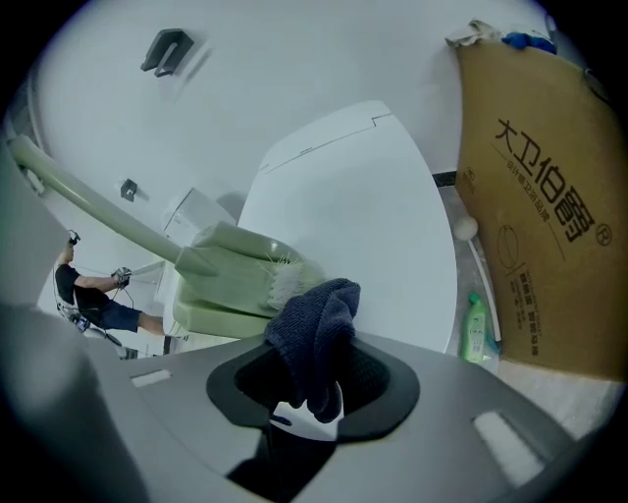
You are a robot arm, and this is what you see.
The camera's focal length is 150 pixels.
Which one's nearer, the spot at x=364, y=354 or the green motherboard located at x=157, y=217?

not found

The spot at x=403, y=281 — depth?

roughly 12.8 centimeters

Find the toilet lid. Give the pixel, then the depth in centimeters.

x=373, y=188, 18.2 centimeters

